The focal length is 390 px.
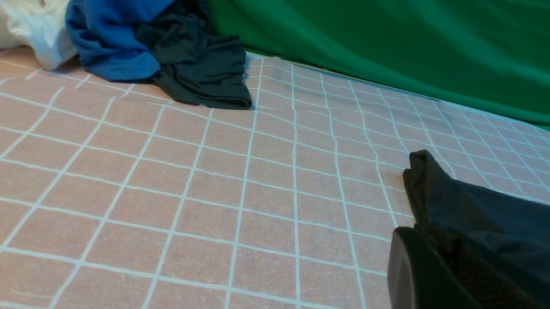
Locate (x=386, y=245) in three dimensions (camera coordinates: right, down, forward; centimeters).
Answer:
(9.4, 7.4, 33.2)

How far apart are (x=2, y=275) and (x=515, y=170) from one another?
0.56 meters

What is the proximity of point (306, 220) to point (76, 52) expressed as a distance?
324 millimetres

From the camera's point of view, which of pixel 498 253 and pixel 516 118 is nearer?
pixel 498 253

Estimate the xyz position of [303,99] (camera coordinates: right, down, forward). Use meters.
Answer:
(0.037, -0.081, 0.527)

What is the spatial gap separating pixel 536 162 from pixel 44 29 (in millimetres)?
642

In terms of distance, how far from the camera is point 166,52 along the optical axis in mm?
474

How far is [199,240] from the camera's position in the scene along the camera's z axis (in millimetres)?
285

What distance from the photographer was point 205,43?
20.57 inches

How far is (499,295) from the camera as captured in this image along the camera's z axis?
8.5 cm

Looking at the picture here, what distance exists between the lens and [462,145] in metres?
0.53

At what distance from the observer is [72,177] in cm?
30.5

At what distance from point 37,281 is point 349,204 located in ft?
0.83

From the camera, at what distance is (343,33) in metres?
0.60

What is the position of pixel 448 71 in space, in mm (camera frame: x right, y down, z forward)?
(281, -145, 638)

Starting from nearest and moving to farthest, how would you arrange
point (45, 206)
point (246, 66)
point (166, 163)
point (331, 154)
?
point (45, 206) < point (166, 163) < point (331, 154) < point (246, 66)

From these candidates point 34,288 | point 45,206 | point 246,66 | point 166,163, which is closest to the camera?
point 34,288

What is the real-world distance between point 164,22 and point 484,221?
41.9 cm

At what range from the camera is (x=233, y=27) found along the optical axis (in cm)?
60.2

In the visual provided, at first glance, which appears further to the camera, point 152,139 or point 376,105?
point 376,105

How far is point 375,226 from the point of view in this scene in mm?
350

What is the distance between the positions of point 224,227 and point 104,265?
0.09 meters
